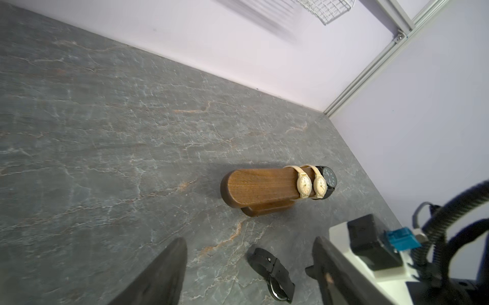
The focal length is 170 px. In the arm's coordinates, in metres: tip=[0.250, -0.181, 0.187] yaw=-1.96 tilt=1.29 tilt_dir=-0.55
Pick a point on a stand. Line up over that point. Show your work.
Stand: at (259, 184)
Where the gripper would land: (176, 291)
Error right in the image ≈ 0.068 m
Error up in the image ≈ 0.112 m
Image right, in the arm's axes = (cos(yaw), sin(yaw)) = (cos(-1.96), sin(-1.96)) = (-0.379, -0.925)
Image up, in the arm's axes = (-sin(yaw), cos(yaw)) = (0.925, -0.379)
Move = error right × image right + error up × image up = 0.068 × (-0.379, -0.925) + 0.112 × (0.925, -0.379) = (0.078, -0.105) m
Target = tip + move = (0.250, -0.181) + (0.078, -0.105) = (0.328, -0.286) m
Length of the move = √(0.078² + (-0.105)²) = 0.131 m
Lined up before moving (within 0.02 m)? 0.131 ≥ 0.02, so no
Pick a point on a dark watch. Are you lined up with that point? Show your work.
Dark watch: at (329, 179)
Where the gripper would land: (176, 291)
Error right in the image ≈ 0.228 m
Error up in the image ≈ 0.169 m
Image right, in the arm's axes = (cos(yaw), sin(yaw)) = (cos(-1.96), sin(-1.96)) = (-0.379, -0.925)
Image up, in the arm's axes = (-sin(yaw), cos(yaw)) = (0.925, -0.379)
Move = error right × image right + error up × image up = 0.228 × (-0.379, -0.925) + 0.169 × (0.925, -0.379) = (0.070, -0.275) m
Target = tip + move = (0.250, -0.181) + (0.070, -0.275) = (0.320, -0.456) m
Length of the move = √(0.070² + (-0.275)²) = 0.284 m
Lined up (within 0.02 m)? 0.284 ≥ 0.02, so no
